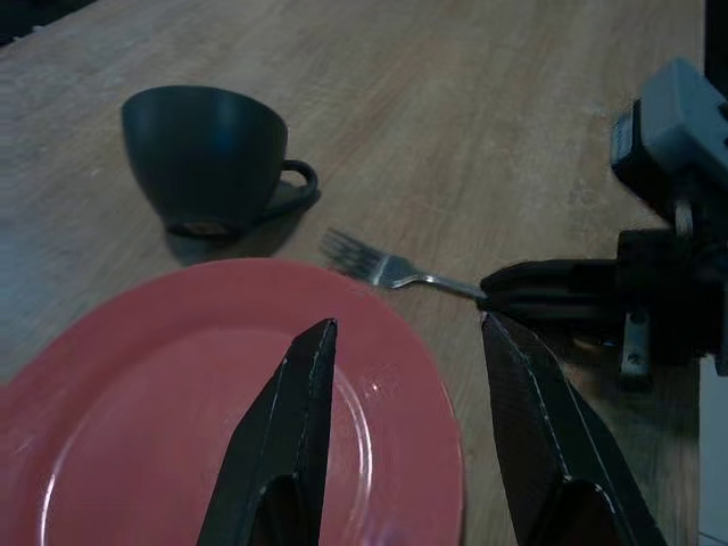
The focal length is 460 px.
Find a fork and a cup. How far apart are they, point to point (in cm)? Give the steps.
Fork: pixel (355, 258), depth: about 27.0 cm
Cup: pixel (206, 147), depth: about 23.4 cm
Offset across the image: about 9.3 cm
Depth offset = 27.0 - 23.4 = 3.6 cm
Distance = sqrt(offset across the image^2 + depth offset^2) = sqrt(9.3^2 + 3.6^2) = 10.0 cm
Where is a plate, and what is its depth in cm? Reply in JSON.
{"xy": [125, 414], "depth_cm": 20.7}
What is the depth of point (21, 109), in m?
0.380
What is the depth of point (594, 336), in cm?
22.7
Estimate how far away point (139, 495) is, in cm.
18.7
